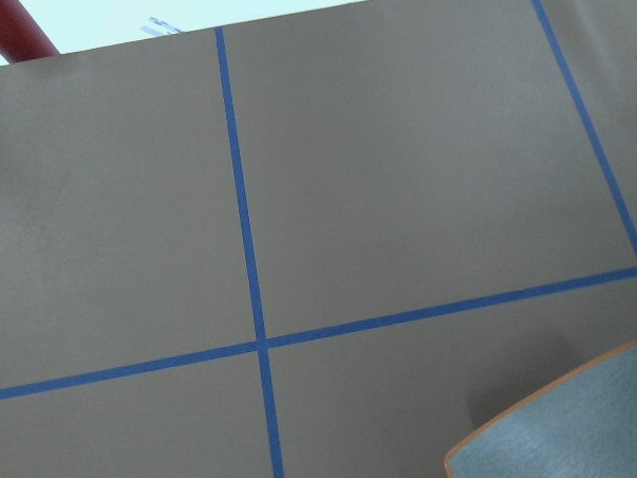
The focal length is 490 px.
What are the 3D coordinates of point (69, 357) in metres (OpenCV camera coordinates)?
(-0.249, 0.119, 0.493)

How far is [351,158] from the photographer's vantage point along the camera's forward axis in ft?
1.823

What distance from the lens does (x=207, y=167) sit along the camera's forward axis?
0.559 m

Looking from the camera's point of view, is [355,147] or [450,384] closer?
[450,384]

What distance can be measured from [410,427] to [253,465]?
15.0 centimetres

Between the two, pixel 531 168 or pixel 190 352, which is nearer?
pixel 190 352

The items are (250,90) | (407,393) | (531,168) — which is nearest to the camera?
(407,393)

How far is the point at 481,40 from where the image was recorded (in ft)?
1.971

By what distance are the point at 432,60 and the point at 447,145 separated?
0.383 feet

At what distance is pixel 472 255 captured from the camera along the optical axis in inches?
20.14

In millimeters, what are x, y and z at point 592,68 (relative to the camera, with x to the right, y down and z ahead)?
(327, -204, 581)

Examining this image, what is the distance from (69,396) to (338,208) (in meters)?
0.329

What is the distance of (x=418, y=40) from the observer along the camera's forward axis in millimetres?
605

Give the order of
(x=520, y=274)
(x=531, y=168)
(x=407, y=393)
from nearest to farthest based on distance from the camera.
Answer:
1. (x=407, y=393)
2. (x=520, y=274)
3. (x=531, y=168)

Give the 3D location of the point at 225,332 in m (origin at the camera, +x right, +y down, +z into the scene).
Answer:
(-0.094, 0.094, 0.495)

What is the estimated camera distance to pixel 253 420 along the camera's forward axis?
1.530 feet

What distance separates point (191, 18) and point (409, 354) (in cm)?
61.0

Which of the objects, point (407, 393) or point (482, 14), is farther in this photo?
point (482, 14)

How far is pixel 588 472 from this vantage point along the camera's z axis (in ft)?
1.284

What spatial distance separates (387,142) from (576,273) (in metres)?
0.245

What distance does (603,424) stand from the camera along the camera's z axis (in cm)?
40.3

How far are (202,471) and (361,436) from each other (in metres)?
0.151

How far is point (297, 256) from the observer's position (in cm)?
52.0
